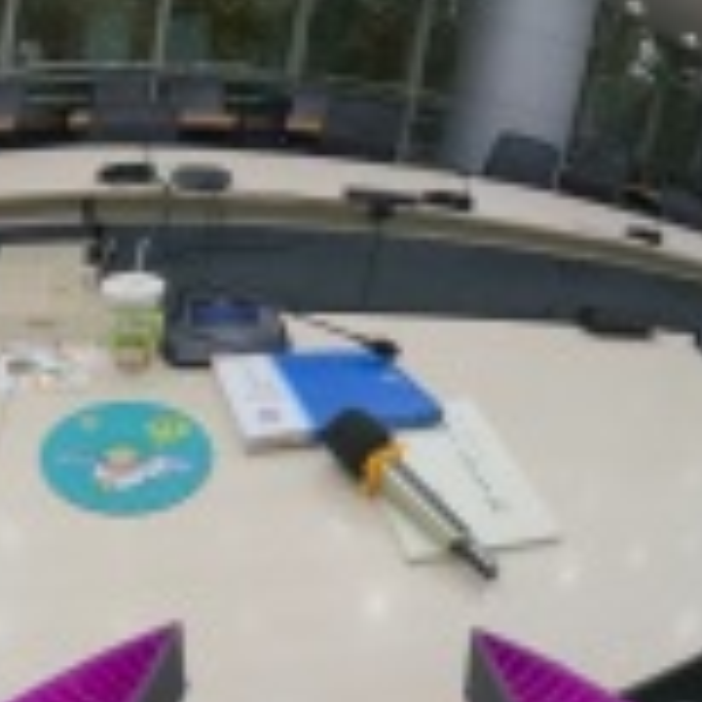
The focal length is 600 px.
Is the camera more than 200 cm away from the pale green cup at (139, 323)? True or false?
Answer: false
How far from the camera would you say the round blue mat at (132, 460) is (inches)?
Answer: 26.8 in
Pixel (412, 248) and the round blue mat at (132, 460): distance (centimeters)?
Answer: 246.8 cm
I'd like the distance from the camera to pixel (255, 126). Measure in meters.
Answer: 3.273 m
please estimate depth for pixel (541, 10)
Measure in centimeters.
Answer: 373.0 cm
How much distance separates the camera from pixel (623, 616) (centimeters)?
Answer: 57.5 cm
